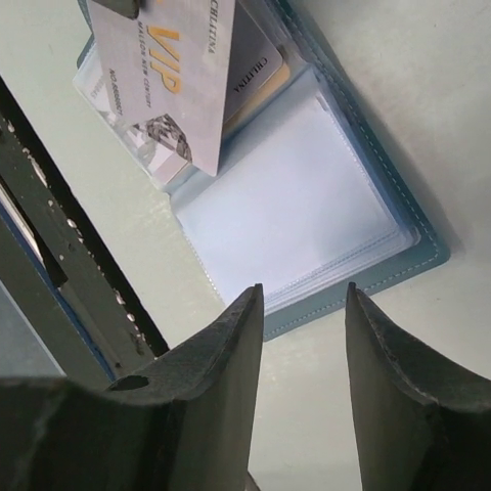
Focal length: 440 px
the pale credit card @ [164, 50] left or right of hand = Left.
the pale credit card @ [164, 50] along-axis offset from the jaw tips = 5.8 cm.
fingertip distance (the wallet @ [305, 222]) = 3.2 cm.
